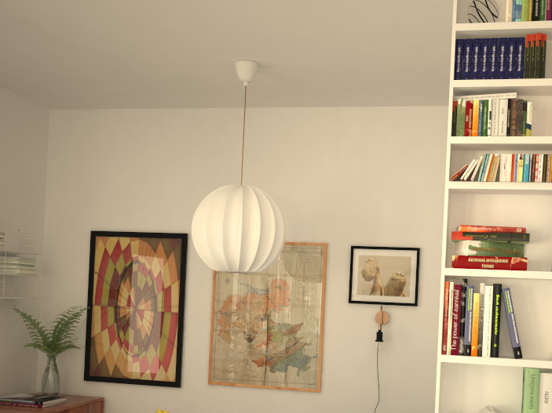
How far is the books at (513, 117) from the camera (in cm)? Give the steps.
Edge pixels: (514, 98), (512, 136)
Real size ≈ 15.9 cm
Size in the image = √((514 − 512)² + (136 − 98)²) = 38 px
Focal length ≈ 700 px
Depth = focal length × real size / size in the image = 700 × 15.9 / 38 = 292.9 cm
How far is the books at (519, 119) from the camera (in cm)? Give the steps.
Edge pixels: (520, 98), (518, 136)
Real size ≈ 15.6 cm
Size in the image = √((520 − 518)² + (136 − 98)²) = 38 px
Depth = focal length × real size / size in the image = 700 × 15.6 / 38 = 287.4 cm
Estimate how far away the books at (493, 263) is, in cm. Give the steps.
Edge pixels: (451, 261), (527, 264)
Real size ≈ 31.6 cm
Size in the image = √((527 − 451)² + (264 − 261)²) = 76 px
Depth = focal length × real size / size in the image = 700 × 31.6 / 76 = 291.1 cm
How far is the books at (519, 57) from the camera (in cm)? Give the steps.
Edge pixels: (520, 36), (518, 78)
Real size ≈ 17.7 cm
Size in the image = √((520 − 518)² + (78 − 36)²) = 42 px
Depth = focal length × real size / size in the image = 700 × 17.7 / 42 = 295.0 cm
